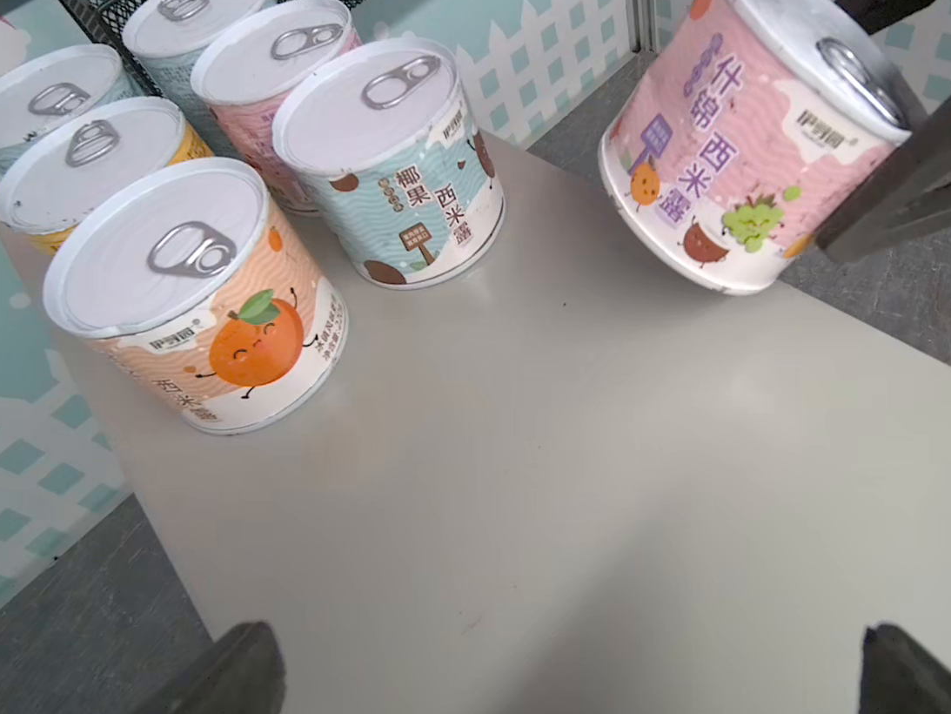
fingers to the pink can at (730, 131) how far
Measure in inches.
5 in
